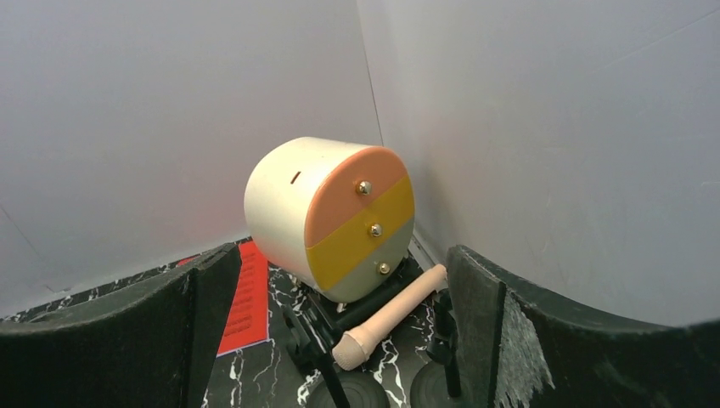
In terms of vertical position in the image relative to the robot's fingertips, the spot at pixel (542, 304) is further down.
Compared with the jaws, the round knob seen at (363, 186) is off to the right.
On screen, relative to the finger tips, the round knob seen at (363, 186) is higher.
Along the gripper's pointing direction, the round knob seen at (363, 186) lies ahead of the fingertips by 0.273 m.
